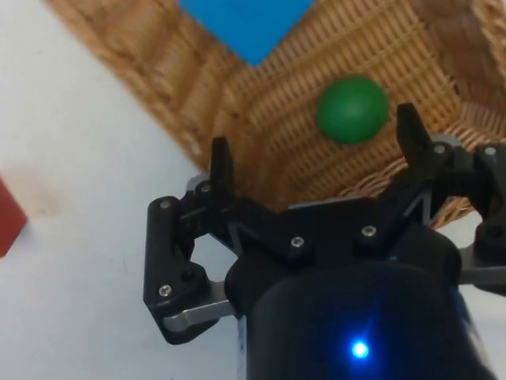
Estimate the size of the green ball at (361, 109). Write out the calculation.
Physical span ≈ 4.2 cm
Edges: (318, 109), (387, 109)
Span in the image = 387 - 318 = 69 px
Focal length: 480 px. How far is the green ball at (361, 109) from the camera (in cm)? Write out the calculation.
Depth = focal length * physical span / span in the image = 480 * 4.2 / 69 = 29.2 cm
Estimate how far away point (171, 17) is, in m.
0.288
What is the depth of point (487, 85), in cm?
28.8
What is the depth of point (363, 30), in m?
0.296
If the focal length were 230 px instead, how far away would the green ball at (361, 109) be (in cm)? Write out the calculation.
Depth = focal length * physical span / span in the image = 230 * 4.2 / 69 = 14.0 cm
